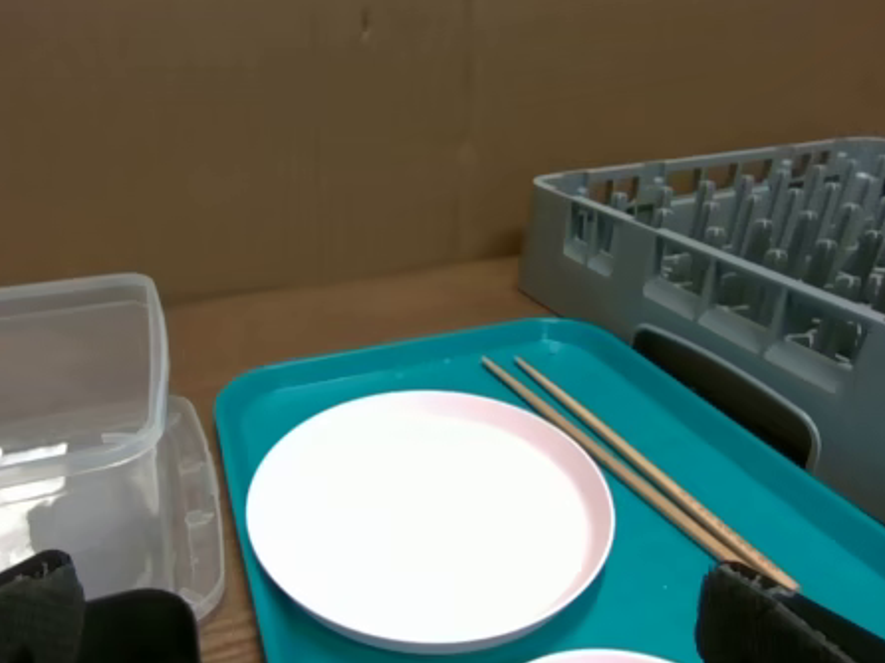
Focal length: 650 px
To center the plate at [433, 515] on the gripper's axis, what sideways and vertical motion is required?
Aligning the claw with the plate at [433, 515] in the gripper frame takes 2.2 cm right and 15.4 cm down.

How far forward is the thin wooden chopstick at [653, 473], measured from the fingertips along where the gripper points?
About 23.2 cm, forward only.

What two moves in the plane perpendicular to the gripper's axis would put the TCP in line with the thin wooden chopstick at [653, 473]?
The gripper should go 15.0 cm right and 14.9 cm down.

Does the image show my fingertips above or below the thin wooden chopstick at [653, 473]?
The fingertips appear below the thin wooden chopstick at [653, 473] in the image.

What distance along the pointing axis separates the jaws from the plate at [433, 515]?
20.2 cm in the pointing direction.

